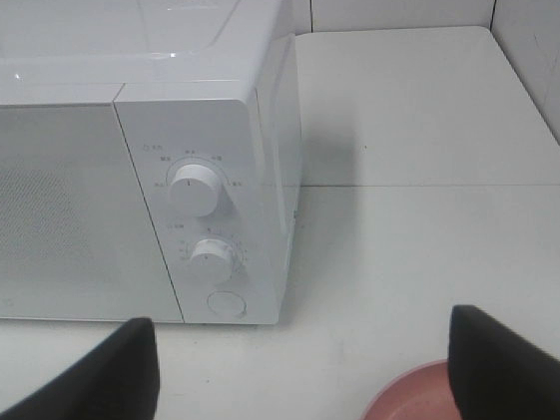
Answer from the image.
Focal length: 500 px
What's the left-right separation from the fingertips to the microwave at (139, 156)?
4.3 inches left
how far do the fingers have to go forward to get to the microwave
9.9 inches
